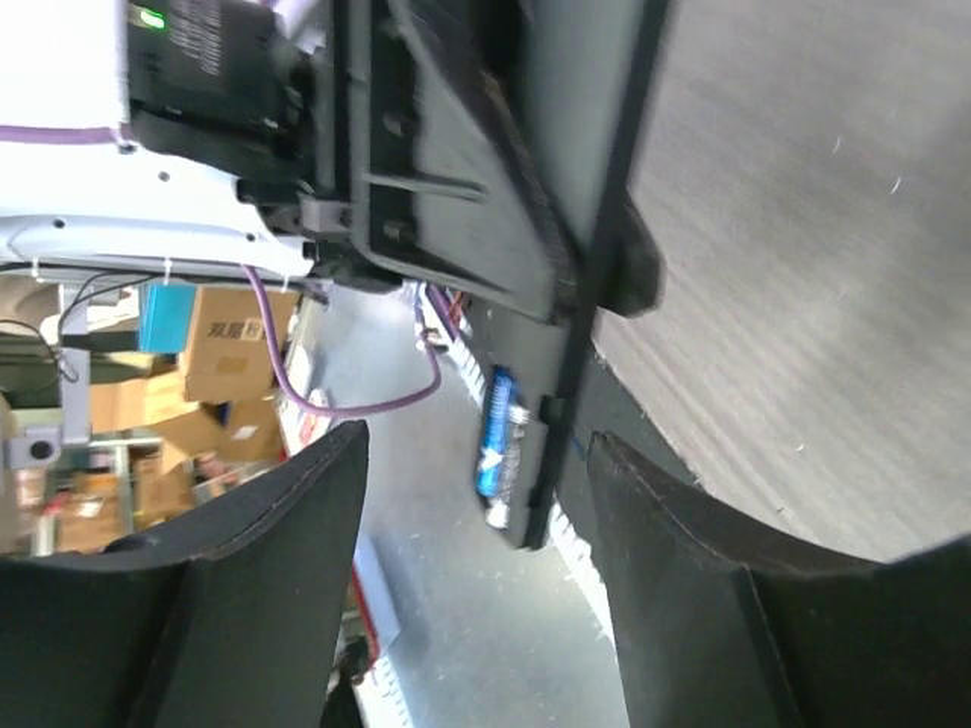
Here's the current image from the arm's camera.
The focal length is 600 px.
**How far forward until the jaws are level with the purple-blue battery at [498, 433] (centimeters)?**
1.0 cm

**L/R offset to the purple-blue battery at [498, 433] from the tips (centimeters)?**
0.6 cm to the right

